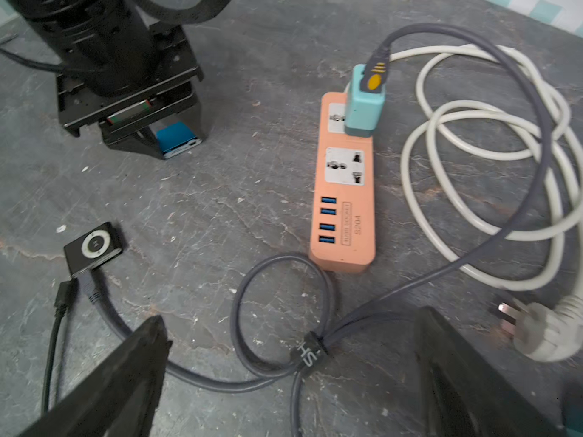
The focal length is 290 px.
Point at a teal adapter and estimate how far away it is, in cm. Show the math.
Pixel: (363, 105)
Edge pixels: (347, 98), (383, 103)
Size in the image = √((383 - 347)² + (103 - 98)²) = 36 px
Actual size ≈ 2.9 cm
Depth = focal length · actual size / size in the image = 290 · 2.9 / 36 = 23.4 cm
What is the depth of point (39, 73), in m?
0.36
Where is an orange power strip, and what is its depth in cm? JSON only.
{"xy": [343, 238], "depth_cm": 22.3}
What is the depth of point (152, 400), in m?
0.09
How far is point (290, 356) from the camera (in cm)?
20.4
